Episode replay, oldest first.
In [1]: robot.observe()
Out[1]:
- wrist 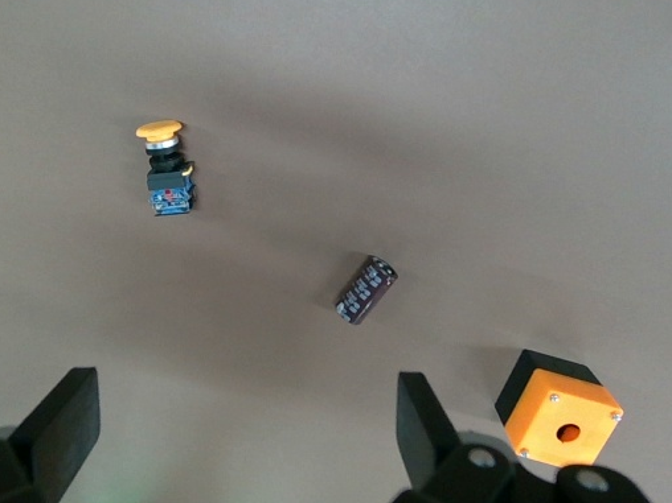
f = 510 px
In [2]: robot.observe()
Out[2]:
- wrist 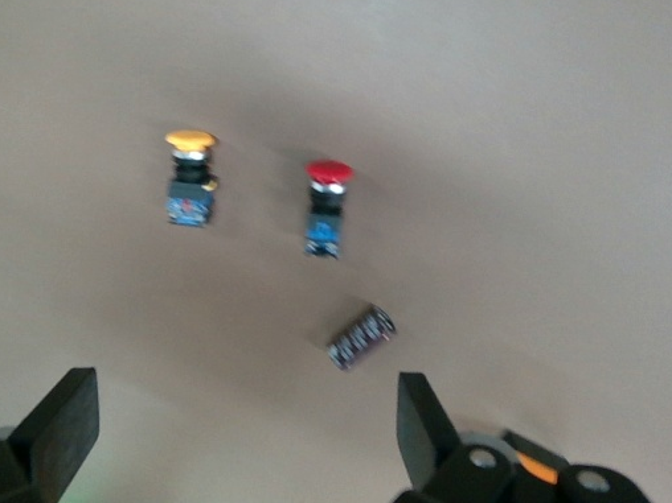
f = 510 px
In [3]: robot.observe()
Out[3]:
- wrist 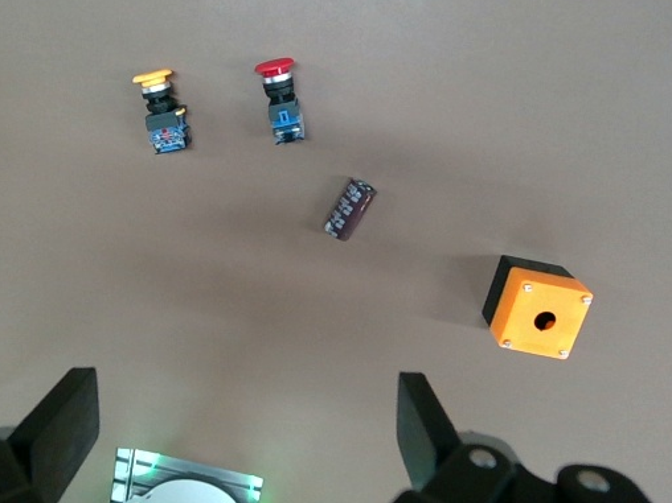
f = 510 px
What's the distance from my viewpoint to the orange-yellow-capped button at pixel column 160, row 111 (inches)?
20
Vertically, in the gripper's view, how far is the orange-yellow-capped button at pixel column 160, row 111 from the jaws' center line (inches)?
up 4
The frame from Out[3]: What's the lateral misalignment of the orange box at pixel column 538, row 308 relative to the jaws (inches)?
right 10
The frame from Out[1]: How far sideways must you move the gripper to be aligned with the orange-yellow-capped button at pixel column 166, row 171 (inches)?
left 4
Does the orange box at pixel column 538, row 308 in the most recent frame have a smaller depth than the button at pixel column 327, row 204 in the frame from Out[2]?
No.
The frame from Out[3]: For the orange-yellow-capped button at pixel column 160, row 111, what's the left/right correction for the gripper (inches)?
left 4
